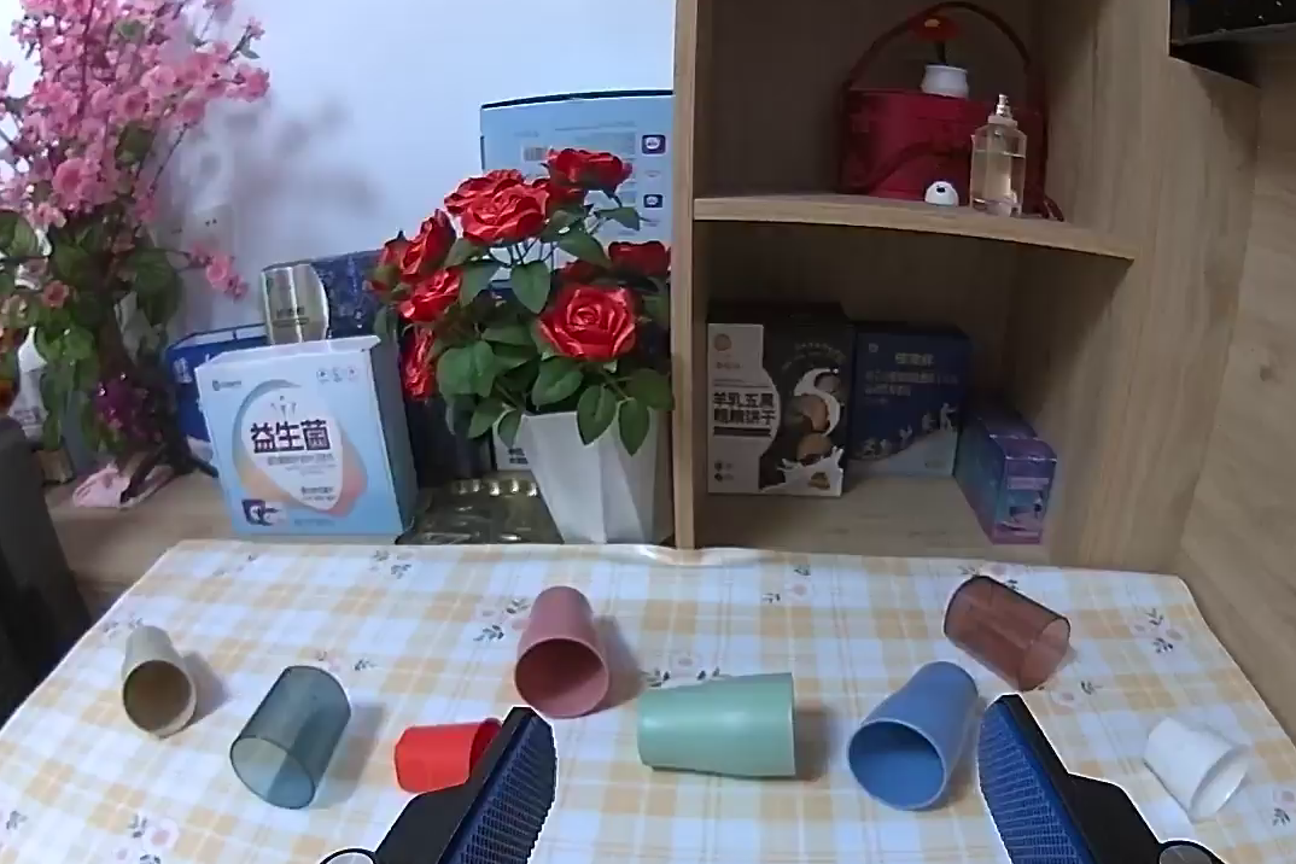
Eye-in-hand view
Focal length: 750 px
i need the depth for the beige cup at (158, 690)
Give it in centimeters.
about 48.2cm
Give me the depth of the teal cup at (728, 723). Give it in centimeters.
about 46.9cm
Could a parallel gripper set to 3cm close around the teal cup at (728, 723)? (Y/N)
N
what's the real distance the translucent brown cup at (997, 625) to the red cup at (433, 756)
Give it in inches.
about 17.2in
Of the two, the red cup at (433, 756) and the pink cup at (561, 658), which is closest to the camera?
the red cup
